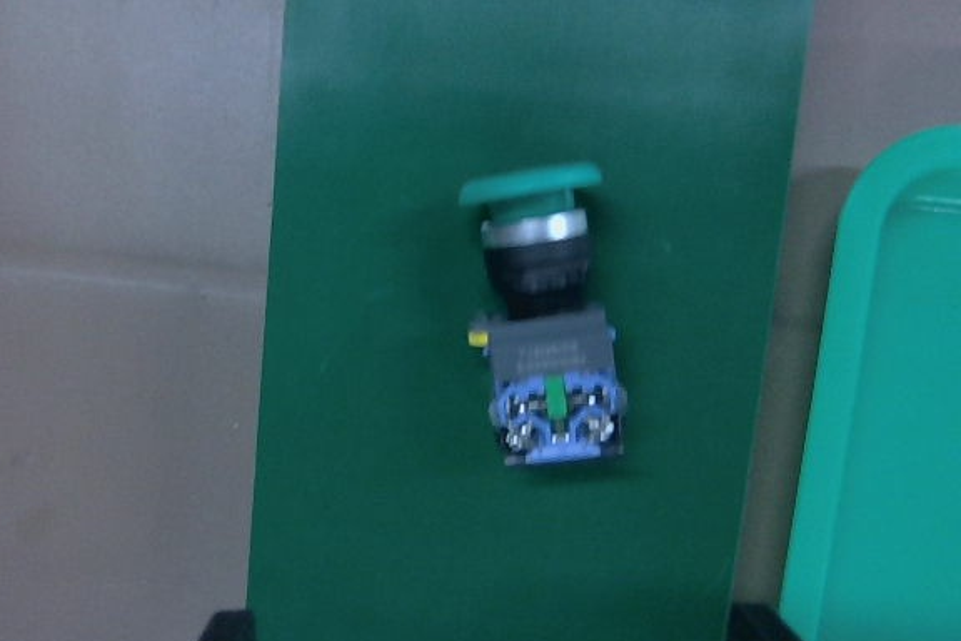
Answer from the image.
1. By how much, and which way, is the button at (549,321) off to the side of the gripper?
right 0.8 in
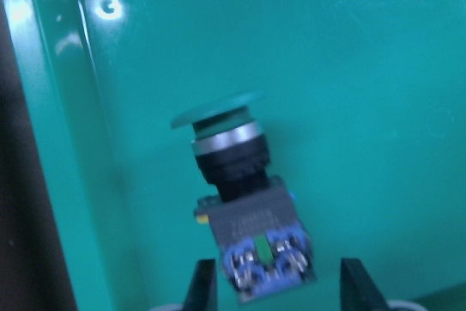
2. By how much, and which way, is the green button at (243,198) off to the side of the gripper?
left 0.6 in
